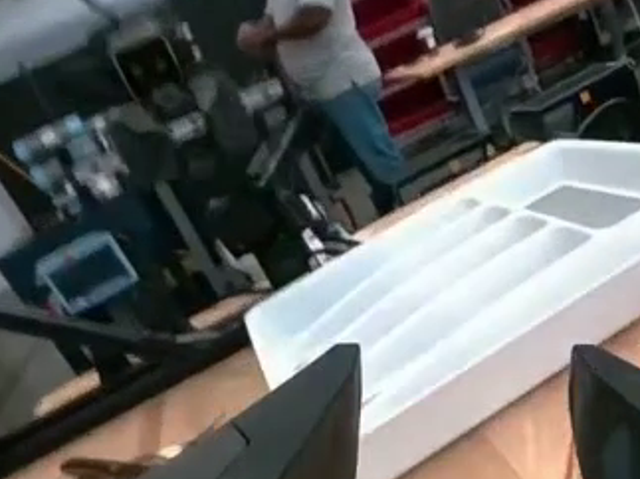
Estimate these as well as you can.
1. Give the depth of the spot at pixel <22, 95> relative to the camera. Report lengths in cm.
433.4cm
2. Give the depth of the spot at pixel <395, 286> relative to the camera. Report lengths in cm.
58.2cm
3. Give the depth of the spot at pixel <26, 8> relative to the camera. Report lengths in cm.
422.6cm
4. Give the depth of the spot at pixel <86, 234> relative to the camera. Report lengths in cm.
268.7cm
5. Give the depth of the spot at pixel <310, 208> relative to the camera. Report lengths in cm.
69.3cm
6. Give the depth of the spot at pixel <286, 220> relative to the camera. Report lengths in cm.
67.4cm
